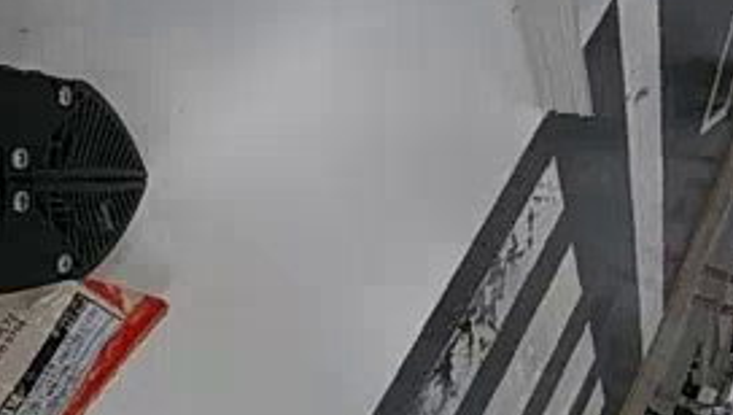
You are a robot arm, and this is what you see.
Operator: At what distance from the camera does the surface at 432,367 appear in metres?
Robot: 2.320 m
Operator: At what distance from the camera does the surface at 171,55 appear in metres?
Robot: 0.254 m
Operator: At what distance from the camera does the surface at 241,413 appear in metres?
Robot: 0.356 m
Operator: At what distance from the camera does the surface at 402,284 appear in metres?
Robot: 0.468 m
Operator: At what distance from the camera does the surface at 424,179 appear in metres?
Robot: 0.452 m
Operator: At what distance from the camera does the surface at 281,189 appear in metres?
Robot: 0.334 m
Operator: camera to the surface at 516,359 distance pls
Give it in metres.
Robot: 3.046 m
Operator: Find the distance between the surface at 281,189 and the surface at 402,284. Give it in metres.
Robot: 0.169 m
